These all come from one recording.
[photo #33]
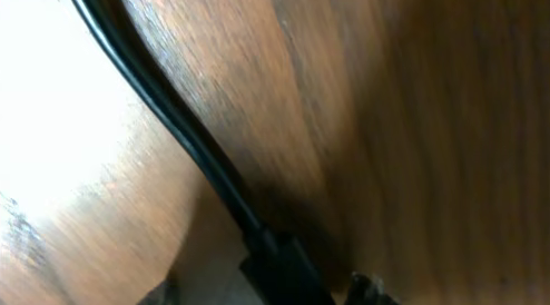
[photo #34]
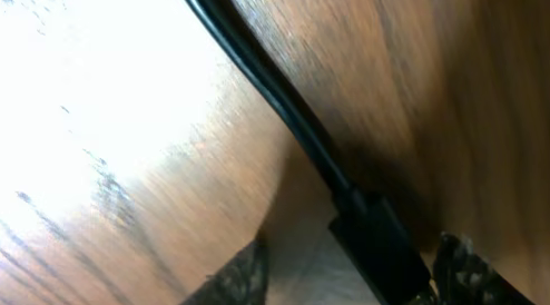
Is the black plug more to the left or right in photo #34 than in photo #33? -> right
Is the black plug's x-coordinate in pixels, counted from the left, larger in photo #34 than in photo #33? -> yes
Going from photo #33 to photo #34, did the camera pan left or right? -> left
